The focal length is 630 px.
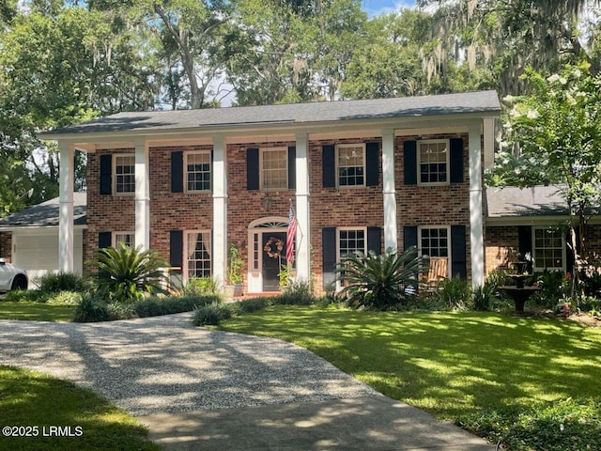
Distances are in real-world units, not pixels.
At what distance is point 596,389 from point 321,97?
3128 cm

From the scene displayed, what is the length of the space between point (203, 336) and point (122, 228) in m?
11.3

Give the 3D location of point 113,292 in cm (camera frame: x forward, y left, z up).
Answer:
(1459, 434, -156)

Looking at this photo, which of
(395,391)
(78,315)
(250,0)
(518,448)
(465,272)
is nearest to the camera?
(518,448)

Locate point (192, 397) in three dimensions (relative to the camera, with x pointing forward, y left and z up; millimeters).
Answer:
(6203, 1059, -1697)

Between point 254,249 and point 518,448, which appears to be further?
point 254,249

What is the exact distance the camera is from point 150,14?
109 feet

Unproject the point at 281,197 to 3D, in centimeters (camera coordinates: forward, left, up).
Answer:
(1944, 59, 86)

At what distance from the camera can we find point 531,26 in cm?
2203

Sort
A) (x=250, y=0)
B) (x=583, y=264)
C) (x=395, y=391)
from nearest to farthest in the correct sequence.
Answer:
1. (x=395, y=391)
2. (x=583, y=264)
3. (x=250, y=0)

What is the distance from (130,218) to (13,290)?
4119mm

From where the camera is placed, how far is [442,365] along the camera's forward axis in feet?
25.6

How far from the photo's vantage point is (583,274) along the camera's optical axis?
50.6 feet

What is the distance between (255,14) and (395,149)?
1965cm

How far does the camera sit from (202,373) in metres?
7.27

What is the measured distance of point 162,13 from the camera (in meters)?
33.6

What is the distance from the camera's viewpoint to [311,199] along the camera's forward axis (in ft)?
62.7

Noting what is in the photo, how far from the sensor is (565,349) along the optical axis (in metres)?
9.38

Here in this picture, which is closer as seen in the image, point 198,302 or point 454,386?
point 454,386

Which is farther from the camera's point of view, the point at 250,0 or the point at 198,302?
the point at 250,0

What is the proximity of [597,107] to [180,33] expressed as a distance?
25676 millimetres

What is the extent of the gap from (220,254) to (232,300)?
52.7 inches

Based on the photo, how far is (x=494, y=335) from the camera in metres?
10.3
